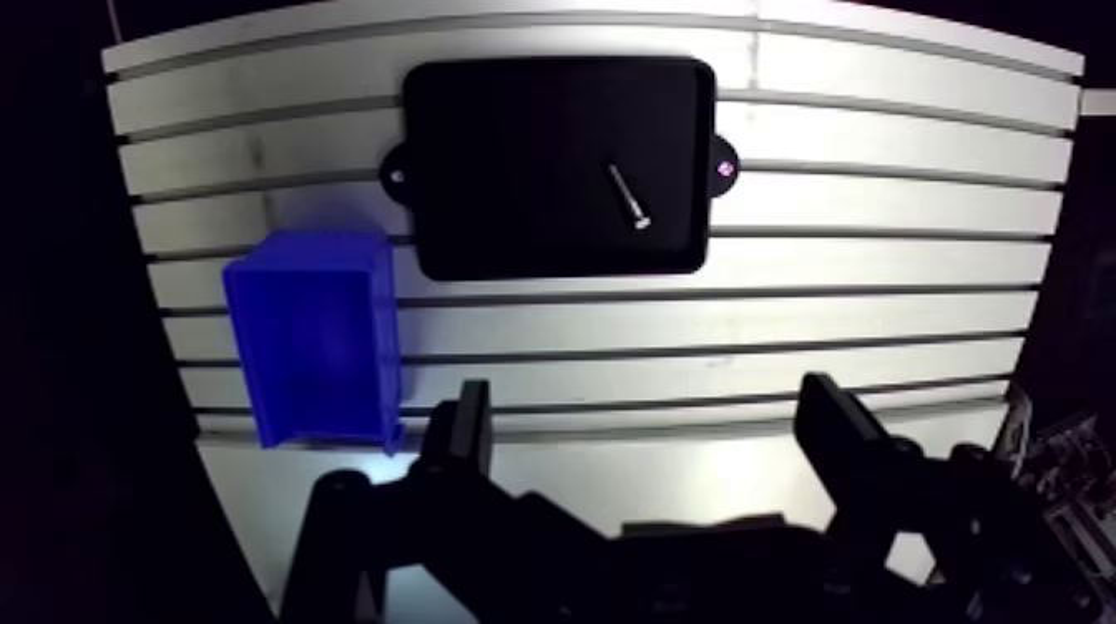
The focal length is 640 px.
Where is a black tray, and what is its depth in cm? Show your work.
Pixel: (497, 165)
Endpoints: (379, 173), (737, 160)
Apparent size = √((737 − 379)² + (173 − 160)²) = 358 px
Physical size ≈ 24.3 cm
Distance from the camera = focal length × physical size / apparent size = 640 × 24.3 / 358 = 43.4 cm
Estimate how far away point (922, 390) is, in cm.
51.9
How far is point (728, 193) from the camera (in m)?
0.421
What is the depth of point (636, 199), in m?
0.426
